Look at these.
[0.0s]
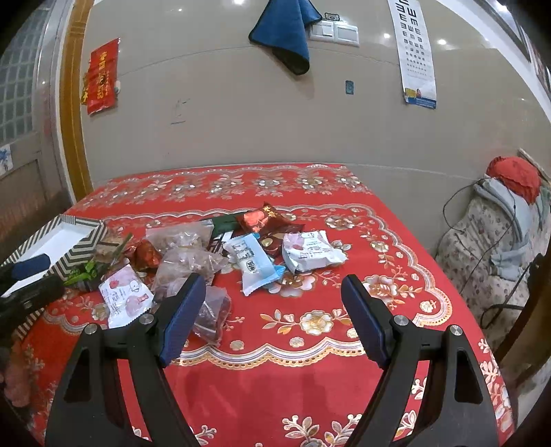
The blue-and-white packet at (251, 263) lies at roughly twenty-two centimetres from the camera.
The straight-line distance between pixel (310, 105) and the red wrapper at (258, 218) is forty-eight centimetres.
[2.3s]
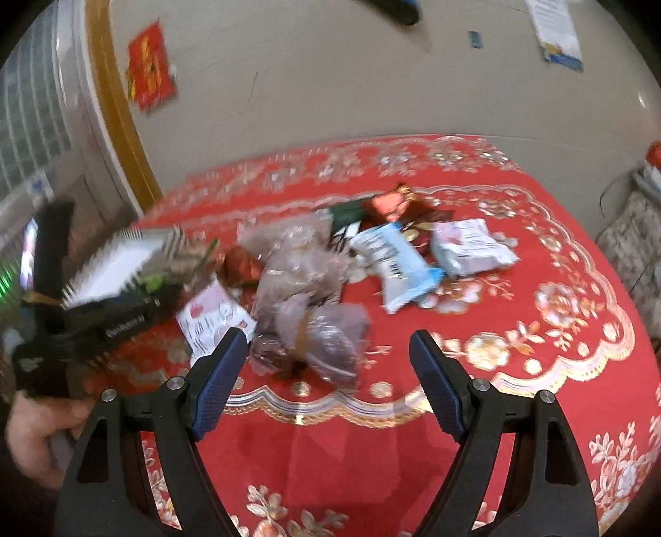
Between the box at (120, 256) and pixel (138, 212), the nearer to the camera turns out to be the box at (120, 256).
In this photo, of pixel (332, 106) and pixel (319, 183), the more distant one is pixel (332, 106).
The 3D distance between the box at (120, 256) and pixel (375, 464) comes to fifty centimetres.
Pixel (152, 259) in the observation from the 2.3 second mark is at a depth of twenty-five centimetres.
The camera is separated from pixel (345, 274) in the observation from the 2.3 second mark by nineteen centimetres.
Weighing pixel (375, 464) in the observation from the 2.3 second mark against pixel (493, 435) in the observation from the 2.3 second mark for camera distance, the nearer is pixel (493, 435) in the observation from the 2.3 second mark.
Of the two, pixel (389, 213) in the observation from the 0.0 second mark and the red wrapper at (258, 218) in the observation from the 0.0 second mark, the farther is pixel (389, 213) in the observation from the 0.0 second mark.
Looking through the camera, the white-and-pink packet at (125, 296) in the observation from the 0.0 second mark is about seventeen centimetres away.
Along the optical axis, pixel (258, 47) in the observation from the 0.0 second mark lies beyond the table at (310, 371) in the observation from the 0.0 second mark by thirty-four centimetres.
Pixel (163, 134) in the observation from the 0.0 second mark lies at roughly sixty centimetres from the camera.
